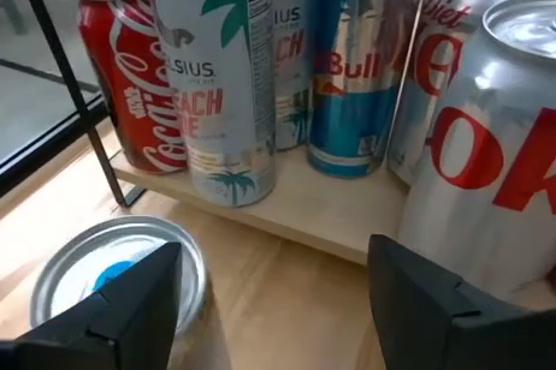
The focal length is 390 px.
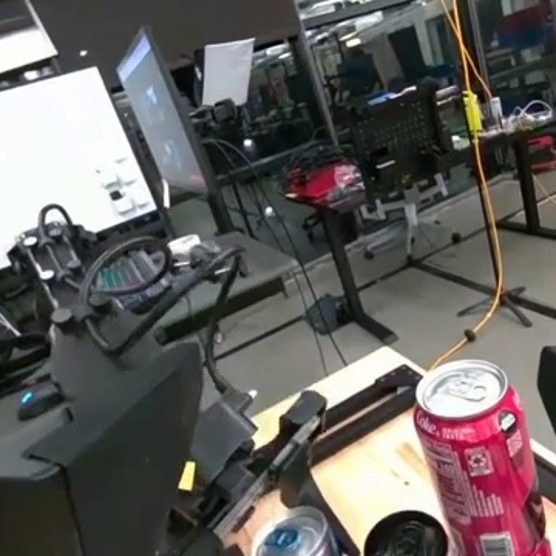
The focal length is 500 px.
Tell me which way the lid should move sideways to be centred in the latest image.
Left.
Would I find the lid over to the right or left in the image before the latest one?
Left.
